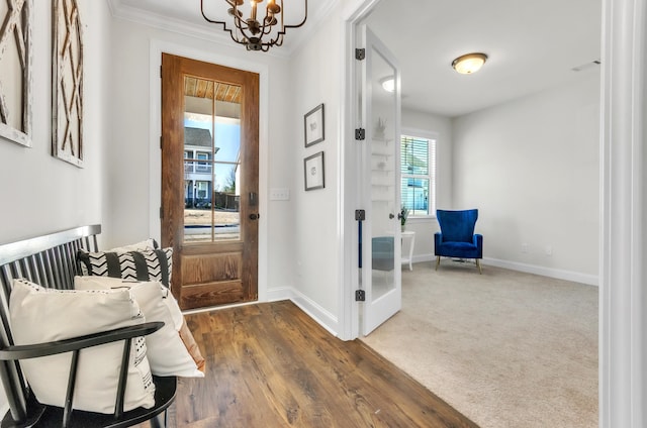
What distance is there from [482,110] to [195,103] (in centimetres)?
464

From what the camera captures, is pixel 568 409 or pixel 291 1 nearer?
pixel 568 409

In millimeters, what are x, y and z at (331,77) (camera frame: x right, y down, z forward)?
(60, -1092, 2414)

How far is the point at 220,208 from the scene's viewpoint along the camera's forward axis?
9.51 ft

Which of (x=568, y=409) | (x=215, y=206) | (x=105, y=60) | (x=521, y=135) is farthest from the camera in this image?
(x=521, y=135)

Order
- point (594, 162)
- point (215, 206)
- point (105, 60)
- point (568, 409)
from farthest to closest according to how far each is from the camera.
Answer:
point (594, 162)
point (215, 206)
point (105, 60)
point (568, 409)

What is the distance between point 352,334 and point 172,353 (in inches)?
57.6

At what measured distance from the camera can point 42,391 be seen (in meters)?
0.79

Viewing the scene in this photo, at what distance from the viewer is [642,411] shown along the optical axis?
84 cm

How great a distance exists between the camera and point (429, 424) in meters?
1.36

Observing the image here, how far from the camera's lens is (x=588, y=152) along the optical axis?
3873mm

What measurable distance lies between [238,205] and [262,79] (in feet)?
4.27

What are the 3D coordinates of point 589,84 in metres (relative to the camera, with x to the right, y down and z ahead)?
(3.39, -1.65, 3.85)

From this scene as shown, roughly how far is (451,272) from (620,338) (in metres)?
3.85

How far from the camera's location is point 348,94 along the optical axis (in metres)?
2.19

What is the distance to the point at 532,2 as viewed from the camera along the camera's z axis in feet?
8.29

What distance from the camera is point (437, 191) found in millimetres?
5594

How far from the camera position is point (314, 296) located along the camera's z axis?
269 cm

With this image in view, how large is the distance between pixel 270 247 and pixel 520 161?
13.3 feet

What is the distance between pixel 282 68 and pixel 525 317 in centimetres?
336

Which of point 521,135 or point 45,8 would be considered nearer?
point 45,8

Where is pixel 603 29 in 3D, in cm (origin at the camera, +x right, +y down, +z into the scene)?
(84, -55, 91)

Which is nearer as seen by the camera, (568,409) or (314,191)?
(568,409)
